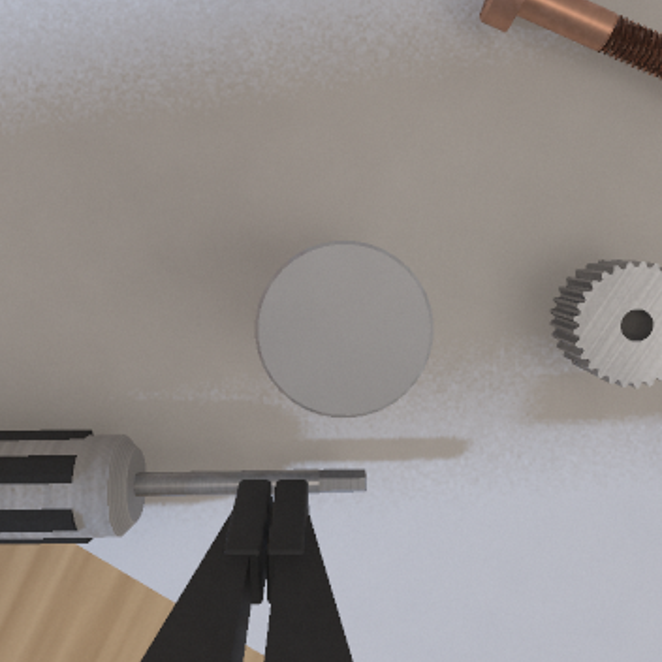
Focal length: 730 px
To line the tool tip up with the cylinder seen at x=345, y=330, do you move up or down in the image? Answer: Up.
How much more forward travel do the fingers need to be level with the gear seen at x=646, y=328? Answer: About 2.5 cm.
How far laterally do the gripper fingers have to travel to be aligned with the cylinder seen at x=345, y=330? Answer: Right 1.2 cm.
